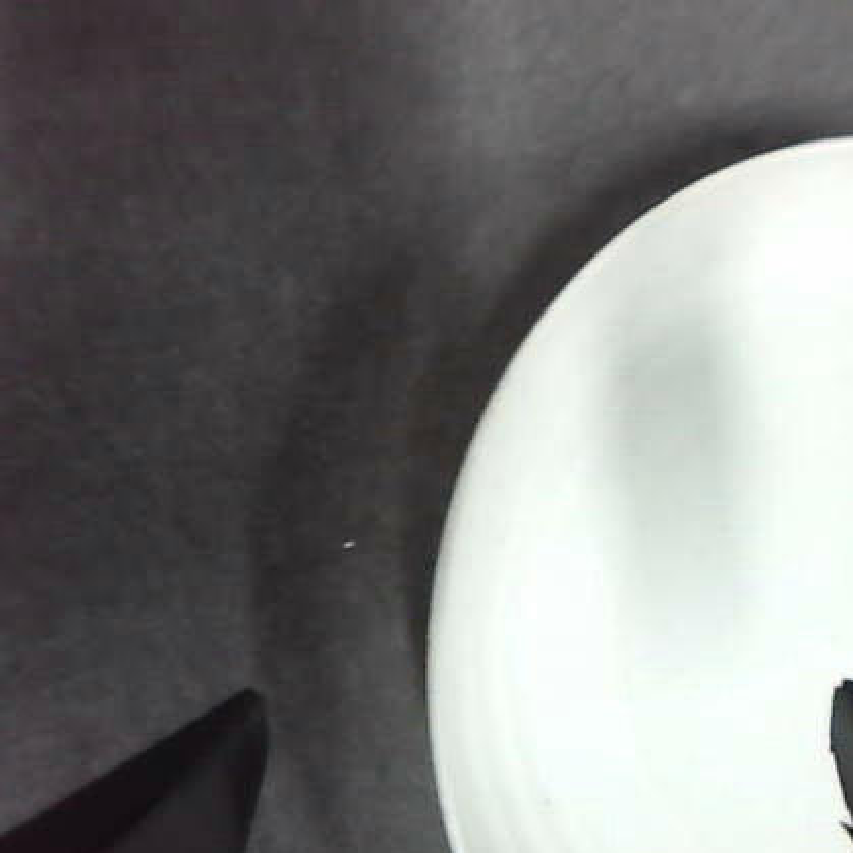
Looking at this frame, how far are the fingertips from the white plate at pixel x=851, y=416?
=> approx 12.0 centimetres
